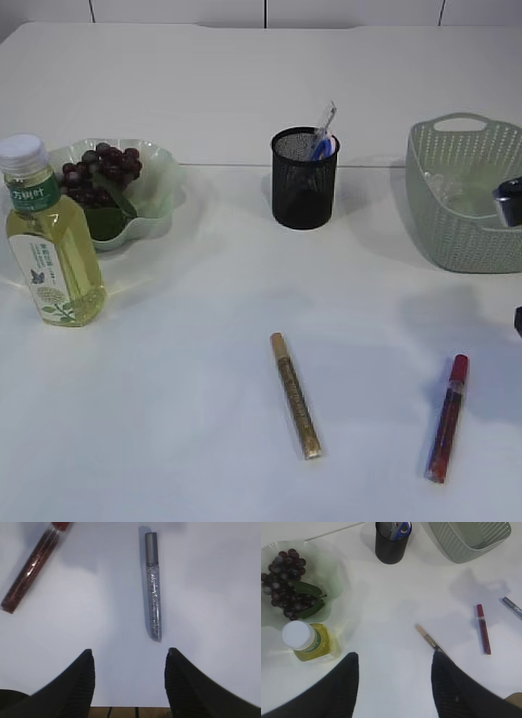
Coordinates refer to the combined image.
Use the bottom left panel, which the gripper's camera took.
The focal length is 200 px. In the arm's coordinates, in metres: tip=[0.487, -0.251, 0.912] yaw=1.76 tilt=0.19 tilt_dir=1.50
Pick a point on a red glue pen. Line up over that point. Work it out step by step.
Red glue pen: at (33, 567)
Spot straight below the gripper: (108, 587)
Offset right in the image ≈ -0.070 m
Offset up in the image ≈ 0.027 m
Image right, in the arm's axes = (cos(yaw), sin(yaw)) = (cos(1.76), sin(1.76)) = (-0.188, 0.982)
Image up, in the arm's axes = (-sin(yaw), cos(yaw)) = (-0.982, -0.188)
Move = offset right × image right + offset up × image up = -0.070 × (-0.188, 0.982) + 0.027 × (-0.982, -0.188) = (-0.013, -0.074) m
Goal = tip + move = (0.487, -0.251) + (-0.013, -0.074) = (0.474, -0.325) m
Distance to move = √((-0.013)² + (-0.074)²) = 0.075 m
Lined up before the move (within 0.02 m)? 0.075 ≥ 0.02, so no
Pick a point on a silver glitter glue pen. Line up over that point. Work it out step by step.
Silver glitter glue pen: at (153, 585)
Spot straight below the gripper: (108, 587)
Offset right in the image ≈ 0.049 m
Offset up in the image ≈ 0.003 m
Image right, in the arm's axes = (cos(yaw), sin(yaw)) = (cos(1.76), sin(1.76)) = (-0.188, 0.982)
Image up, in the arm's axes = (-sin(yaw), cos(yaw)) = (-0.982, -0.188)
Move = offset right × image right + offset up × image up = 0.049 × (-0.188, 0.982) + 0.003 × (-0.982, -0.188) = (-0.012, 0.048) m
Goal = tip + move = (0.487, -0.251) + (-0.012, 0.048) = (0.475, -0.203) m
Distance to move = √((-0.012)² + 0.048²) = 0.049 m
Lined up before the move (within 0.02 m)? 0.049 ≥ 0.02, so no
